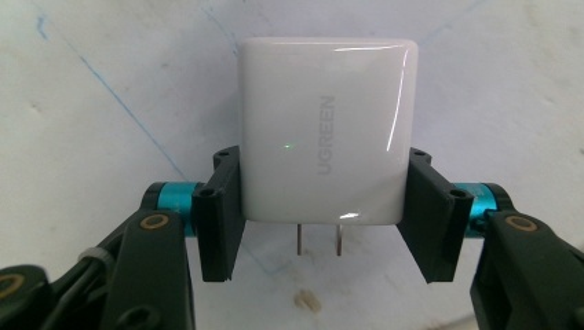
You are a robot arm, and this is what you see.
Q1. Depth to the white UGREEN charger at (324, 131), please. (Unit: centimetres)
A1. 8.4

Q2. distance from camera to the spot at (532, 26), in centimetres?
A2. 10.8

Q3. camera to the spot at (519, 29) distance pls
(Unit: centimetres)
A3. 10.9

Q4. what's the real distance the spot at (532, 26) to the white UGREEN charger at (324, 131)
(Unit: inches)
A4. 3.6

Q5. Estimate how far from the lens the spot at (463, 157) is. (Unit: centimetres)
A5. 12.2

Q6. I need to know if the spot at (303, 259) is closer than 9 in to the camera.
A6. yes

